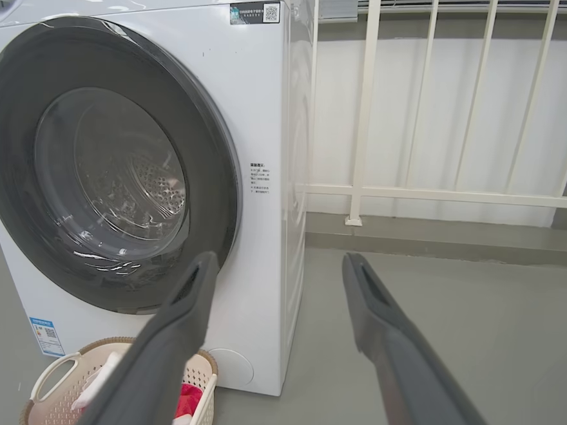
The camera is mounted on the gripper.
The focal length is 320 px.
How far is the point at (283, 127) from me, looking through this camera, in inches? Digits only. 18.6
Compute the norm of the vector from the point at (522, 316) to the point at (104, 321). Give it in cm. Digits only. 113.8
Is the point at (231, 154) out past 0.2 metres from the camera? Yes
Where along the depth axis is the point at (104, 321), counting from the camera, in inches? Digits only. 25.4
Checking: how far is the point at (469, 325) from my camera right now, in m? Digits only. 0.900
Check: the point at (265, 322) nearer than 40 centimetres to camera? No
